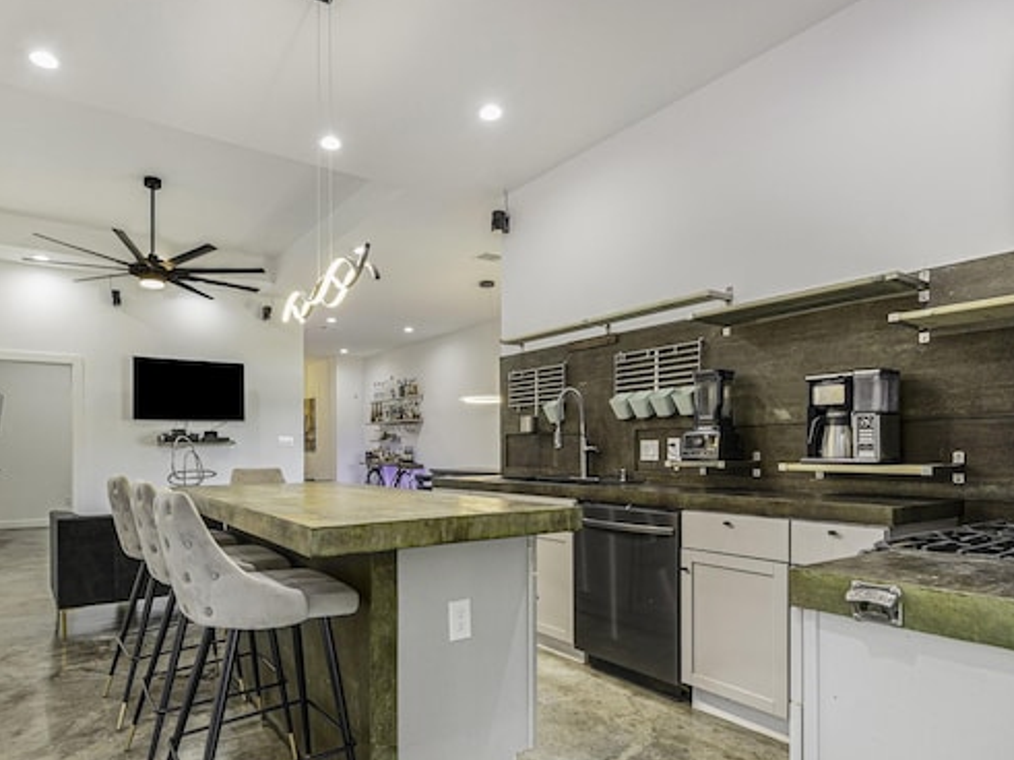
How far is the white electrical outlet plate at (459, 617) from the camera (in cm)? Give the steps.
Edge pixels: (459, 599), (460, 640)
Actual size ~ 13.0 cm
Apparent size = sqrt((460 - 459)**2 + (640 - 599)**2) = 41 px
Focal length ~ 660 px
Depth = focal length * actual size / apparent size = 660 * 13.0 / 41 = 209.3 cm
